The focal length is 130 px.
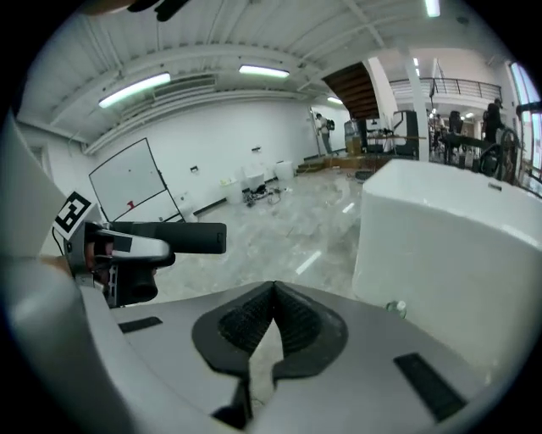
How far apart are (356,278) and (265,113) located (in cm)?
449.6

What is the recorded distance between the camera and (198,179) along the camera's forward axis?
279.2 cm

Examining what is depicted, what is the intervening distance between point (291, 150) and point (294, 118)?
1238mm

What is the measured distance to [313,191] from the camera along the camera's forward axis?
219.6 centimetres

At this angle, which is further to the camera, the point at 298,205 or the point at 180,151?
the point at 180,151

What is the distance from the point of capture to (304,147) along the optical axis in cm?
446.0

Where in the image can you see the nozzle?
(169, 237)

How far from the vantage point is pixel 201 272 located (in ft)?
3.521

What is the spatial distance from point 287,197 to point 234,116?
9.107 ft

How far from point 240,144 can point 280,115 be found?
1817mm

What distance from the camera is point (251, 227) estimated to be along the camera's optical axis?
1612 millimetres

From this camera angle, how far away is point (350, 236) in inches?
39.07

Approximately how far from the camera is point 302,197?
2053 mm

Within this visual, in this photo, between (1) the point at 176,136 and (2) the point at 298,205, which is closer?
(2) the point at 298,205

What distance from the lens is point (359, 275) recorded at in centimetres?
53.0

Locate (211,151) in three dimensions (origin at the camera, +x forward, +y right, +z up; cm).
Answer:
(278.5, -158.2, 165.2)

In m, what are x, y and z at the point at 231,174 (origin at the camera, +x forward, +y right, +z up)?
(3.238, -1.163, 1.169)

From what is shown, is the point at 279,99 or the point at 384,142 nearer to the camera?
the point at 384,142
